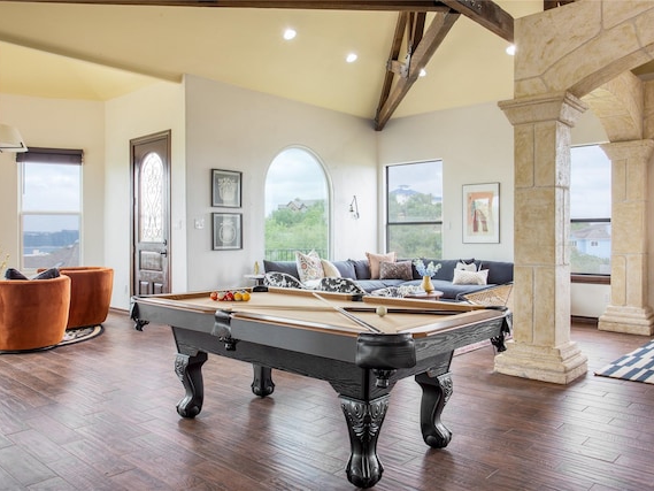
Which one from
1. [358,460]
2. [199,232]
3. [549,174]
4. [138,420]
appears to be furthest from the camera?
[199,232]

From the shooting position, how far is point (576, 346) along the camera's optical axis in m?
4.64

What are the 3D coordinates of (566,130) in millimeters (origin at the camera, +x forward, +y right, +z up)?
(4558, 2069, 995)

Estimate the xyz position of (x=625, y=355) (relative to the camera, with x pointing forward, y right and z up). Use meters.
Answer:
(5.23, 2.96, -1.09)

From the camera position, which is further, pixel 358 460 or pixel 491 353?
pixel 491 353

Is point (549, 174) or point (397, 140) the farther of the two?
point (397, 140)

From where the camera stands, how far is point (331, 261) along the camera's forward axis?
8415mm

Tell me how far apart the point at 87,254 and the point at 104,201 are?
87 cm

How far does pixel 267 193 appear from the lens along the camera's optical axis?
8268 mm

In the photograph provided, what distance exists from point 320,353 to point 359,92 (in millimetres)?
6989

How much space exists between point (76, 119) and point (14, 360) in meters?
4.38

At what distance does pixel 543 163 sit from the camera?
4.42 metres

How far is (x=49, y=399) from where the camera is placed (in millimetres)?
3807

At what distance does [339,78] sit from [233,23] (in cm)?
223

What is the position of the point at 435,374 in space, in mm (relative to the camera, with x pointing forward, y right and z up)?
(2874, 590, -704)

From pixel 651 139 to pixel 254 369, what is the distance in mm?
5703

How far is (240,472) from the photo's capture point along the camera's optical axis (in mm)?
2642

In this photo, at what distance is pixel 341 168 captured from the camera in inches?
351

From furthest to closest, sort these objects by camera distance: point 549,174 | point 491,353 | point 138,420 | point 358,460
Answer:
point 491,353 > point 549,174 > point 138,420 > point 358,460

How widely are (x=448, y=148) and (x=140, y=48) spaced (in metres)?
4.90

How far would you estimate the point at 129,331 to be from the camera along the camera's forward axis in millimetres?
6378

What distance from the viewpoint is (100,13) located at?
5.66m
